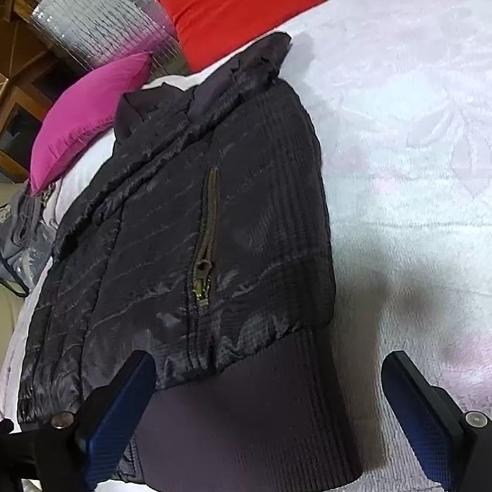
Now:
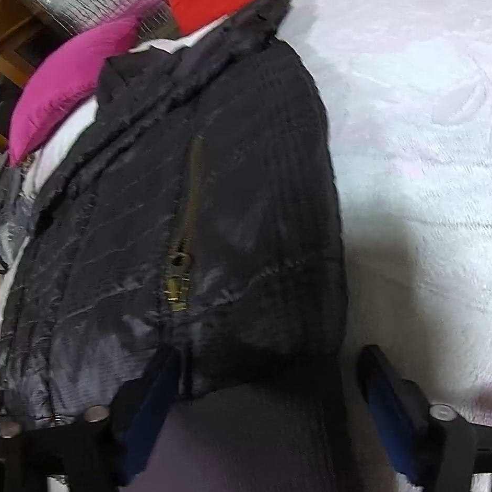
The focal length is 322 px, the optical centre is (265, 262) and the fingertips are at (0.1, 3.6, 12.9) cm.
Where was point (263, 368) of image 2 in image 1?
[269, 339]
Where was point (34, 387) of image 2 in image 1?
[65, 388]
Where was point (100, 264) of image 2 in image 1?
[131, 276]
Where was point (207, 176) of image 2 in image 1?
[223, 200]
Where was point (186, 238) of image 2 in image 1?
[208, 249]
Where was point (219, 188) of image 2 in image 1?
[234, 209]
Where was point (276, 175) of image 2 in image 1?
[278, 196]
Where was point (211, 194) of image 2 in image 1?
[227, 214]
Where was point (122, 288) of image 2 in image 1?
[154, 292]
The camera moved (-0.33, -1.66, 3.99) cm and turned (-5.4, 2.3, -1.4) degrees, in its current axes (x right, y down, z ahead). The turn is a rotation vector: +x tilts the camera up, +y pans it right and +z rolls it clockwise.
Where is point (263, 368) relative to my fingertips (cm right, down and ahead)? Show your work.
Match in image 1: (269, 339)
Lens distortion: small
Without the rotation = (269, 339) rotated by (5.4, -2.3, 1.4) degrees = (255, 307)
Disparity in y = 307 − 368 = -61 px
Pixels from centre = 307 − 262 = 45 px
Depth = (focal length × move down − pixels from centre × move ahead) ÷ disparity = (322 × (-1.66) − 45 × 3.99) ÷ (-61) = (-534.52 − 179.55) ÷ (-61) = -714.07 ÷ (-61) = 11.7 cm
Right of the camera ≈ -0.1 cm
Down from the camera ≈ 4.0 cm
Offset = (right, down, depth) − fingertips = (-0.1, 4.0, 11.7) − (0.1, 3.6, 12.9) = (-0.2, 0.4, -1.2) cm
Would closing now pinch that exact spot? yes
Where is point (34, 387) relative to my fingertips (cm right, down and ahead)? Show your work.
Match in image 1: (65, 388)
Lens distortion: too large to triangulate
Depth by eye ≈ 21.9 cm
Right of the camera ≈ -21.0 cm
Down from the camera ≈ 11.4 cm
Offset = (right, down, depth) − fingertips = (-21.0, 11.4, 21.9) − (0.1, 3.6, 12.9) = (-21.1, 7.8, 9.0) cm
Would closing now pinch that exact spot? no
